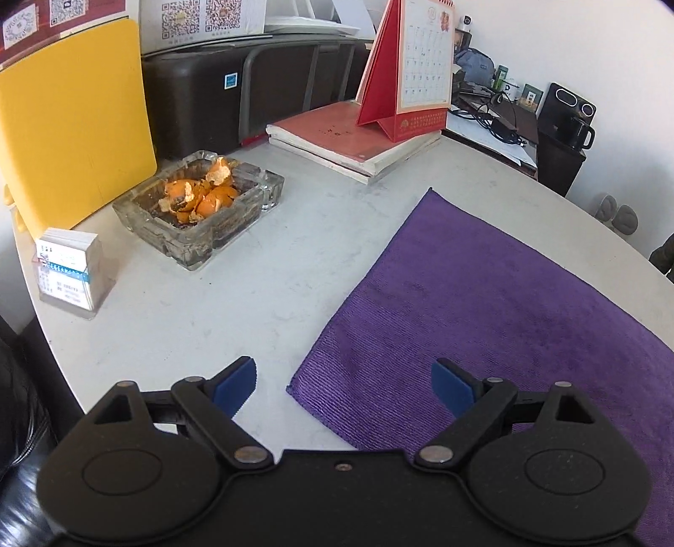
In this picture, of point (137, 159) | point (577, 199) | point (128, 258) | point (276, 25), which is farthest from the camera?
point (577, 199)

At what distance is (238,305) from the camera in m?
0.244

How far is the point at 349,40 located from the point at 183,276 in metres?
0.488

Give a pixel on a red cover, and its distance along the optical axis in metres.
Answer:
[350, 143], 0.395 metres

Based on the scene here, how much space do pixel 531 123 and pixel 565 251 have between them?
3.319 ft

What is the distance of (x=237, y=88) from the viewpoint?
329 millimetres

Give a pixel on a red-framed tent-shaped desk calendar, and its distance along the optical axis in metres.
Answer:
(413, 72), 0.363 metres

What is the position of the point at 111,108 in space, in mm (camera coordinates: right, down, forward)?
(-267, -205, 241)

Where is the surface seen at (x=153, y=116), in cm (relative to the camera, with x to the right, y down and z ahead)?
(-25.5, -22.7, 31.7)

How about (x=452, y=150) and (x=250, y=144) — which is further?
(x=452, y=150)

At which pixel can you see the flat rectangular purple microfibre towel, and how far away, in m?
[506, 303], 0.277 m

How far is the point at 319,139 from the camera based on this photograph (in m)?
0.390

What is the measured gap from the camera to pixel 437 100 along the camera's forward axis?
436 mm

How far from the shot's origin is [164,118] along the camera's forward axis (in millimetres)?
315

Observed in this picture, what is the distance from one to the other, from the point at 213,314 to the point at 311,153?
27.2cm

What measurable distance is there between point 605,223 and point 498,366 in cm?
202.4

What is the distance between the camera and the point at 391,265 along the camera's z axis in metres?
0.290

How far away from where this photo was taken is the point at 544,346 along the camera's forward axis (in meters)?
0.248

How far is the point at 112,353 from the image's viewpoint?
0.195m

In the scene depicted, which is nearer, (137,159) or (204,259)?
(204,259)

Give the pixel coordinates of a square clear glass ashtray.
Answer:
(198, 211)
